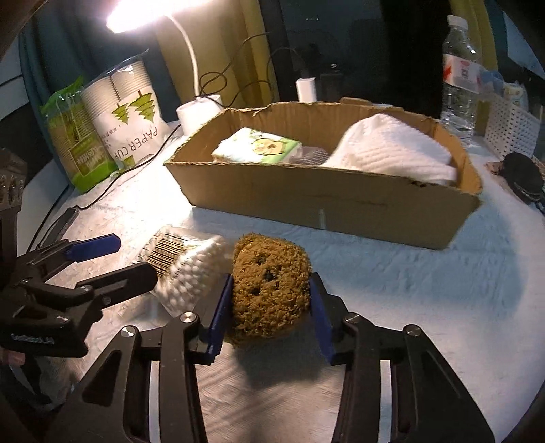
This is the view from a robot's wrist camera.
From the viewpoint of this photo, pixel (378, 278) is 130 millimeters away.
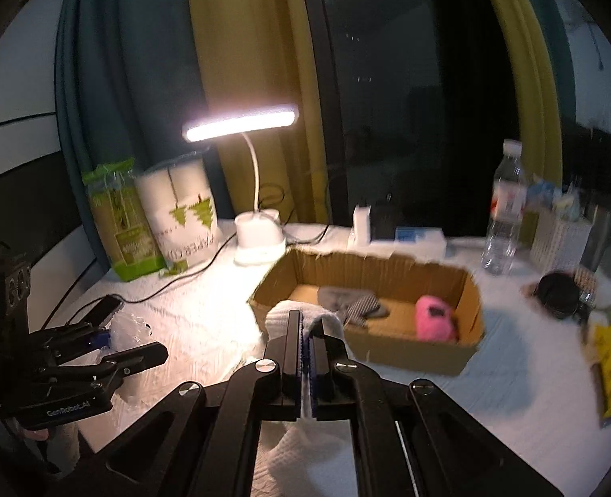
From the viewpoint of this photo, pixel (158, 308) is 370 millimeters away.
